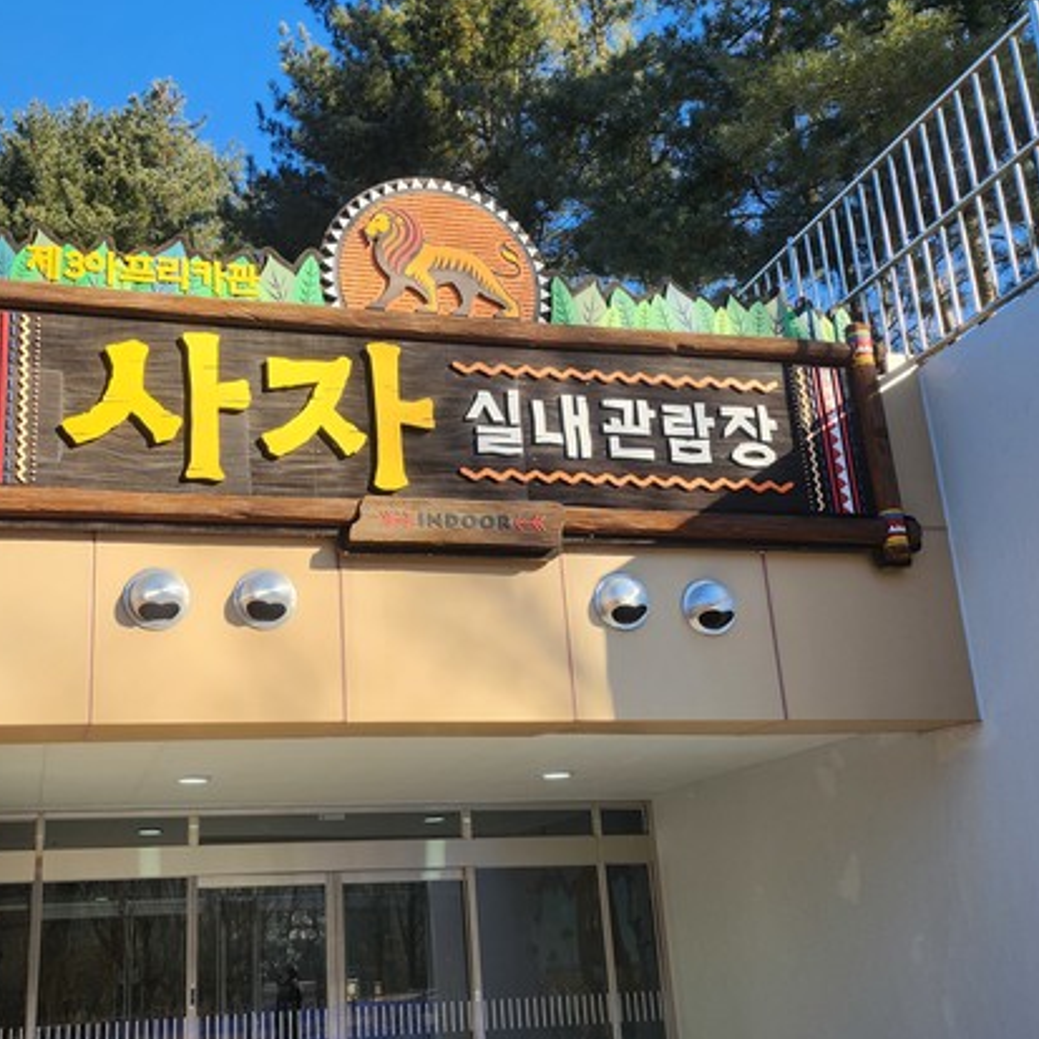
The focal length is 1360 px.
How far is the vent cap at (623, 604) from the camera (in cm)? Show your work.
Edge pixels: (619, 570), (619, 631)
Physical size ≈ 29.7 cm
Size in the image = 631 − 570 = 61 px
Distance from the camera = focal length × physical size ÷ size in the image = 1360 × 29.7 ÷ 61 = 662.2 cm
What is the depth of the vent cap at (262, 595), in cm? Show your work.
Edge pixels: (228, 599), (296, 599)
Physical size ≈ 30.7 cm
Size in the image = 296 − 228 = 68 px
Distance from the camera = focal length × physical size ÷ size in the image = 1360 × 30.7 ÷ 68 = 614.0 cm
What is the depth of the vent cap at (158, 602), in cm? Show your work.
Edge pixels: (119, 599), (189, 599)
Physical size ≈ 31.3 cm
Size in the image = 189 − 119 = 70 px
Distance from the camera = focal length × physical size ÷ size in the image = 1360 × 31.3 ÷ 70 = 608.1 cm
